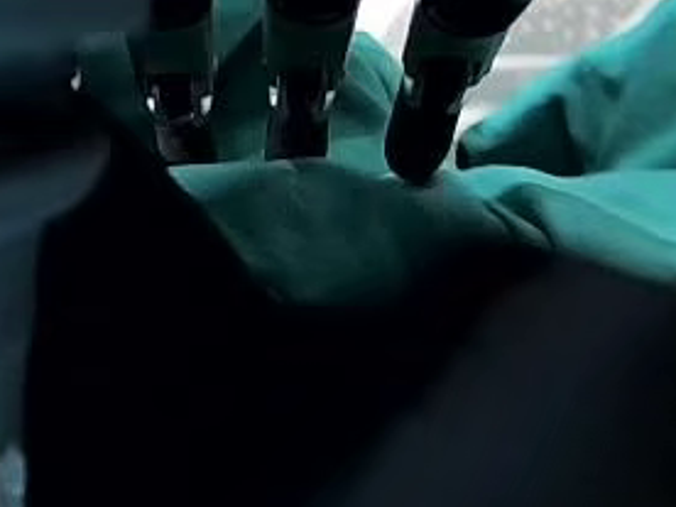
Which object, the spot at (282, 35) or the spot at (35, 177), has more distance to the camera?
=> The spot at (282, 35)
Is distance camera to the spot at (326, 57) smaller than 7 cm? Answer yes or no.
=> No
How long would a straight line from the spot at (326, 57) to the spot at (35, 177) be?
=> 11.6 cm
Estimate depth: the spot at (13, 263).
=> 5.1 cm
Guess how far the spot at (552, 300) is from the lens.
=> 15.2 cm
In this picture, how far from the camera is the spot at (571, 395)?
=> 14.0 cm
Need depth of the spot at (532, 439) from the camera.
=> 13.4 cm
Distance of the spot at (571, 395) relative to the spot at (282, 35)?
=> 8.9 cm
